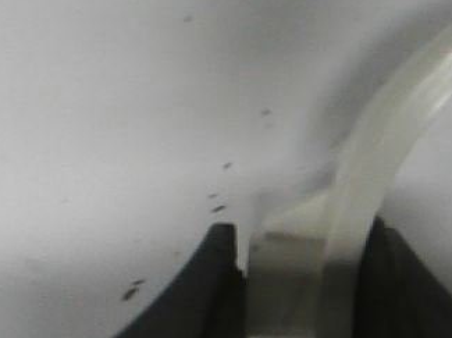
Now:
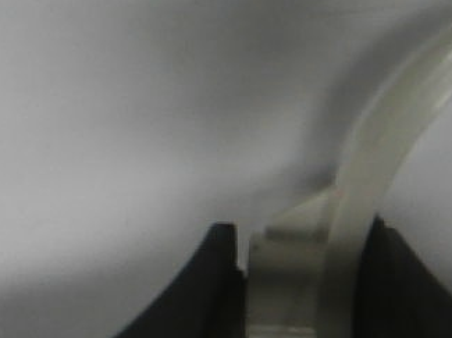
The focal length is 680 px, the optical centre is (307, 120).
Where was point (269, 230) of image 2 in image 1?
moved
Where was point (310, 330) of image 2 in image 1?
moved
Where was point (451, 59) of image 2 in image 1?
moved
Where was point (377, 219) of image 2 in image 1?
moved
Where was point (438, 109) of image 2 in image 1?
moved
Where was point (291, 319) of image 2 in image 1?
moved
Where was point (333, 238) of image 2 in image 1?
moved
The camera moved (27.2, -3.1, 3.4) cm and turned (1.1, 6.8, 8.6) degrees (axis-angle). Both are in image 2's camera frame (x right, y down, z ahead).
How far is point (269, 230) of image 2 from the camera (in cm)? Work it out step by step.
Same point in image 1: it moved, so can't triangulate
Depth ≈ 12.1 cm
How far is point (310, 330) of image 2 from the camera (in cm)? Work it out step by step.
Same point in image 1: it moved, so can't triangulate
Depth ≈ 12.0 cm
